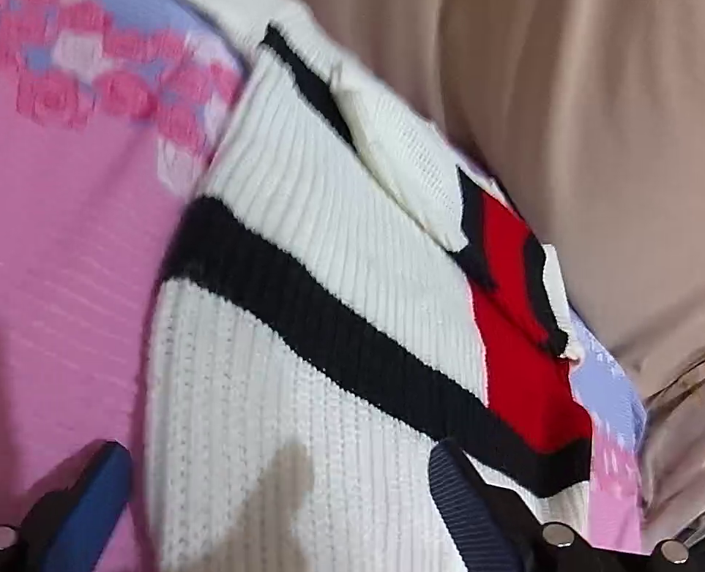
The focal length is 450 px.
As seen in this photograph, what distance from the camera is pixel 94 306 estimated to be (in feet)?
0.403

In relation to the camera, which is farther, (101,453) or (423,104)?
(423,104)

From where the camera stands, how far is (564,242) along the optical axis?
24.42 inches

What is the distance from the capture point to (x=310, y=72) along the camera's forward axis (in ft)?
1.005

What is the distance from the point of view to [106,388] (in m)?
0.113

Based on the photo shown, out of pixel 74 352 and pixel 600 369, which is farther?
pixel 600 369

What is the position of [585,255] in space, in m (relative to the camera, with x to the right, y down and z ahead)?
(0.363, -0.053, 0.632)

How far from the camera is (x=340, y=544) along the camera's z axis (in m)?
0.142

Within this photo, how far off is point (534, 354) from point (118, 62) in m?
0.397

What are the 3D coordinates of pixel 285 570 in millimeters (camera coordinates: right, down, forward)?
(-18, 90, 121)

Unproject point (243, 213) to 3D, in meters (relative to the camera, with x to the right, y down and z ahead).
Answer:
(-0.045, -0.031, 0.185)

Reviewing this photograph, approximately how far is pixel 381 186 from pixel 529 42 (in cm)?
29.4

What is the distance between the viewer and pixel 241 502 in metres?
0.123

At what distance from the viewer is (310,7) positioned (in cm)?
45.2

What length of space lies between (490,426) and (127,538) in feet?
0.779

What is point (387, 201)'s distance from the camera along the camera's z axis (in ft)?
1.007

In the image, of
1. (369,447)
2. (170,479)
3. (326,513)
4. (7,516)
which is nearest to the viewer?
(7,516)

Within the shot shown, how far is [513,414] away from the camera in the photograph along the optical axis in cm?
31.2

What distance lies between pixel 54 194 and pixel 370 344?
15.1 cm

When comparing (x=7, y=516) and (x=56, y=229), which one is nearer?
(x=7, y=516)

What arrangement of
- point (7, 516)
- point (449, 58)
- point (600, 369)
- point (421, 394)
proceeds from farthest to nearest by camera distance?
point (600, 369)
point (449, 58)
point (421, 394)
point (7, 516)

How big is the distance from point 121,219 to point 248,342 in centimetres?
6.5

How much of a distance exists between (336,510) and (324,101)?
0.262 m
